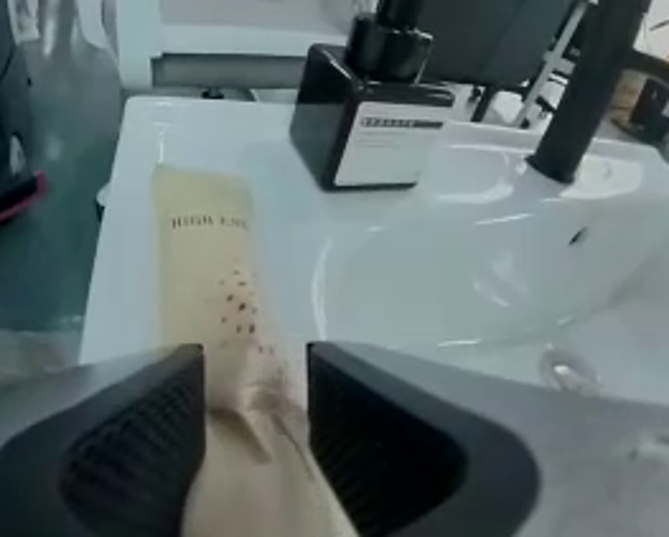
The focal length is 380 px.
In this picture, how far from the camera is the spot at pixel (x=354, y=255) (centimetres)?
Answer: The depth is 18.7 centimetres.
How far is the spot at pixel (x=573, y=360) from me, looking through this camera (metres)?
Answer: About 0.224 metres from the camera.
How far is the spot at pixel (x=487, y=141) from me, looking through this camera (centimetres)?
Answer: About 32.3 centimetres.
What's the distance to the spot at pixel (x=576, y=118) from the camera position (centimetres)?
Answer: It's about 28.1 centimetres away.
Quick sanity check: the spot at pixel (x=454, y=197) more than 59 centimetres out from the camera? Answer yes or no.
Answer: no
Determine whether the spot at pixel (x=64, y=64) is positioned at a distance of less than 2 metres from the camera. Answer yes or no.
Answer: yes
